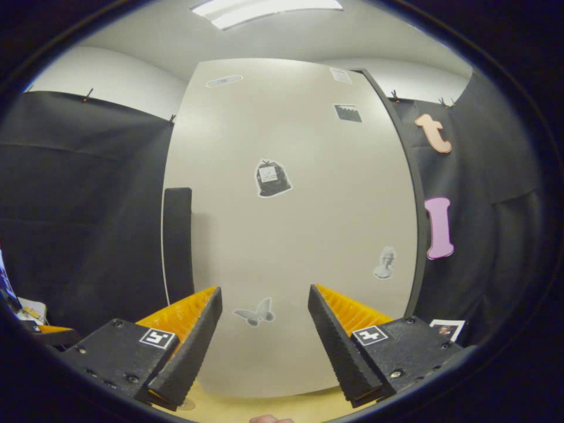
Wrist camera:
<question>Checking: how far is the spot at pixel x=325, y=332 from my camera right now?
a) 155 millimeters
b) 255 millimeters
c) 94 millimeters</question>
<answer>c</answer>
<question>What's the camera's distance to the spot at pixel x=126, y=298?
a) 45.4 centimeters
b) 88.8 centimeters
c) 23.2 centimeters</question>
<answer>a</answer>
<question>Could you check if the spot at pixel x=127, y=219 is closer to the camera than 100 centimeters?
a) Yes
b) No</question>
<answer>a</answer>
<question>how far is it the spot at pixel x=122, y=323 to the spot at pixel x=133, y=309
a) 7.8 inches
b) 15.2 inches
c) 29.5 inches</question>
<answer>c</answer>
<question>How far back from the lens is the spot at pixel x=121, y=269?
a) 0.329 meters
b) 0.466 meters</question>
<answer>b</answer>
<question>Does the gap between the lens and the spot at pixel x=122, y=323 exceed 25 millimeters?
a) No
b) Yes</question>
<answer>b</answer>
